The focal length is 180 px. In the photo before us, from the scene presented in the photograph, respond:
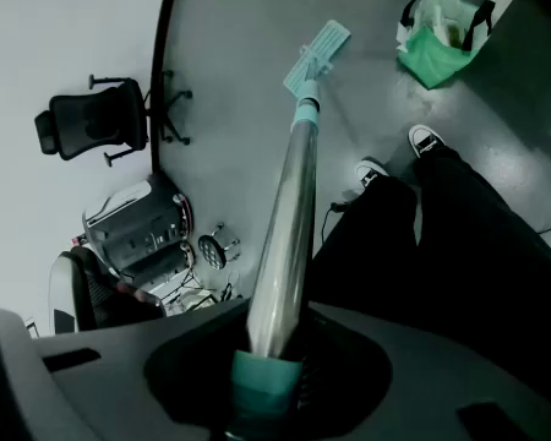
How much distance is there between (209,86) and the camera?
1.019 m

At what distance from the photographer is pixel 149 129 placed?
5.553 feet

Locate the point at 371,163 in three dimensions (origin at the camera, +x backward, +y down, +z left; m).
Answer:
(-0.673, -0.224, -0.386)

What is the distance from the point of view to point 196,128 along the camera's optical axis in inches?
50.63

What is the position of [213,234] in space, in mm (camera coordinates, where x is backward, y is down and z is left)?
(-1738, 140, 596)

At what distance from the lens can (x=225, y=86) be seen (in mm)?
949

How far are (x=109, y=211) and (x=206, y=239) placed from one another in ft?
3.675

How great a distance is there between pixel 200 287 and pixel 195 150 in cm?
209.7

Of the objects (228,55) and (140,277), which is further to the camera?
(140,277)

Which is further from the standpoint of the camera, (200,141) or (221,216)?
(221,216)

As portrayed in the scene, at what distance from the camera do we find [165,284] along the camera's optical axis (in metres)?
2.472

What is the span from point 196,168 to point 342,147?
49.79 inches

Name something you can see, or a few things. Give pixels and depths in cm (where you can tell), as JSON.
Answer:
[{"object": "shoe", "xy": [427, 140], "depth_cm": 51.7}, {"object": "teal grip", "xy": [262, 386]}, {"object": "green bag", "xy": [440, 44]}]

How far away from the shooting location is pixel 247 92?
2.900 ft

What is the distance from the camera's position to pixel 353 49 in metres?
0.519

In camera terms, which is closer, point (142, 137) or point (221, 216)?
point (142, 137)

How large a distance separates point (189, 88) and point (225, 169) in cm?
72.3

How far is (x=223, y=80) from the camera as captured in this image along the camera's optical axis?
93.5 centimetres
